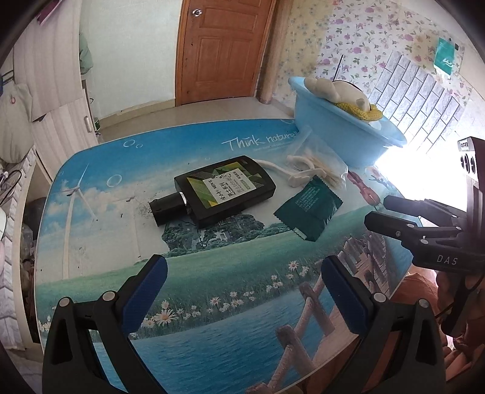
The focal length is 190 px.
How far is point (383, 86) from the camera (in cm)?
82.8
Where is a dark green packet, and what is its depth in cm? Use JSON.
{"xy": [309, 209], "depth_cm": 19.2}
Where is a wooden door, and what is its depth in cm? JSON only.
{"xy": [224, 48], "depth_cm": 121.1}
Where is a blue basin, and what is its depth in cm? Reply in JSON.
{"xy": [342, 133], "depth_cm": 23.0}
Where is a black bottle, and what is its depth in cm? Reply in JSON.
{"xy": [224, 189], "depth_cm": 17.1}
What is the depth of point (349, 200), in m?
0.228
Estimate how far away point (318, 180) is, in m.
0.221
